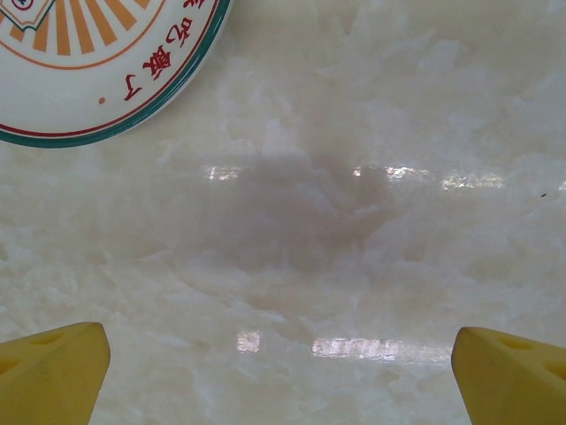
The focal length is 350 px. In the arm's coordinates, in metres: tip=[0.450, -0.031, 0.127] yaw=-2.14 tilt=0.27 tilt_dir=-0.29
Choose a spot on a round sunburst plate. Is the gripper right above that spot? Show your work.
Round sunburst plate: at (80, 63)
Spot straight below the gripper: (294, 236)
Error right in the image ≈ -0.115 m
Error up in the image ≈ 0.094 m
Image right, in the arm's axes = (cos(yaw), sin(yaw)) = (cos(-2.14), sin(-2.14)) = (-0.539, -0.842)
Image up, in the arm's axes = (-sin(yaw), cos(yaw)) = (0.842, -0.539)
Move = error right × image right + error up × image up = -0.115 × (-0.539, -0.842) + 0.094 × (0.842, -0.539) = (0.141, 0.046) m
Goal = tip + move = (0.450, -0.031) + (0.141, 0.046) = (0.591, 0.015) m
Distance to move = √(0.141² + 0.046²) = 0.148 m
Lined up (within 0.02 m)? 0.148 ≥ 0.02, so no
